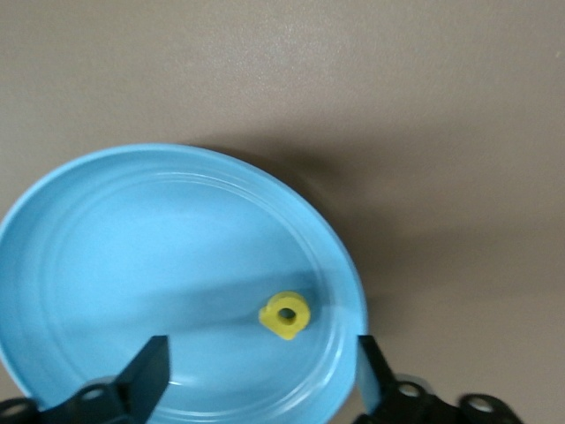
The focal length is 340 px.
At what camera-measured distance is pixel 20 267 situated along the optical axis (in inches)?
6.97

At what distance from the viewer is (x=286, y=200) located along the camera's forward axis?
6.19 inches

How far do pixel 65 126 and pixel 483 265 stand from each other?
0.760 ft

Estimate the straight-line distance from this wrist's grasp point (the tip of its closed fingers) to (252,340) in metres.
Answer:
0.036

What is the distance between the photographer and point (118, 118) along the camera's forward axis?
6.63 inches

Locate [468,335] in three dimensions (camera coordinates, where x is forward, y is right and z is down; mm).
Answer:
(201, 108, 71)

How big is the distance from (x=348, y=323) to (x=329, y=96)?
0.113 m

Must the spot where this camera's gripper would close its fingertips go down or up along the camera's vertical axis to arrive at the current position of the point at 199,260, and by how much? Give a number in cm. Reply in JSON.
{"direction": "up", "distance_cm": 3.8}

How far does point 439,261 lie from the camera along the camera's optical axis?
7.37 inches

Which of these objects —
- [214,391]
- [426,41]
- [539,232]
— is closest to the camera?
[426,41]

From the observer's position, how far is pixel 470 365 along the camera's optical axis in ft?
0.679

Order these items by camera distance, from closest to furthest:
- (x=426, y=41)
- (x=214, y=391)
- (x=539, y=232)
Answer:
(x=426, y=41) < (x=539, y=232) < (x=214, y=391)

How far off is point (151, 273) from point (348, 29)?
0.159m

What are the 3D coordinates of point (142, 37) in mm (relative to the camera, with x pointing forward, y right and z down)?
(157, -66, -83)

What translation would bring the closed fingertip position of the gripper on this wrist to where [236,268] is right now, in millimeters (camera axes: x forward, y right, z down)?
(22, -16, -33)

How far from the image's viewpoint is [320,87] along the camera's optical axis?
16.2 centimetres

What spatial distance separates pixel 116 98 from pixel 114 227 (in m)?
0.066

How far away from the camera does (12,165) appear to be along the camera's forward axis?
177 mm

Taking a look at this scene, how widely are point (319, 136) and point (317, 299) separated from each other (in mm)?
86

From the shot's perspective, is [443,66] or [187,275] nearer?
[443,66]

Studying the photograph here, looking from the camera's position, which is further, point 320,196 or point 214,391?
point 214,391

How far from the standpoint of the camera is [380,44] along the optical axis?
156 mm

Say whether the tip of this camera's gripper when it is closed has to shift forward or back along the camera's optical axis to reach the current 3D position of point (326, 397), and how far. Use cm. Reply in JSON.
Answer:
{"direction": "forward", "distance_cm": 2.5}

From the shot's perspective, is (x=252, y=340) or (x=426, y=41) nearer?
(x=426, y=41)

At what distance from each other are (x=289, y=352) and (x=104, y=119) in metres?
0.159

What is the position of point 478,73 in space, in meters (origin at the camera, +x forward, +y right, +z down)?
(0.159, 0.090, -0.067)

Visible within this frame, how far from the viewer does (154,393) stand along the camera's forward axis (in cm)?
13.4
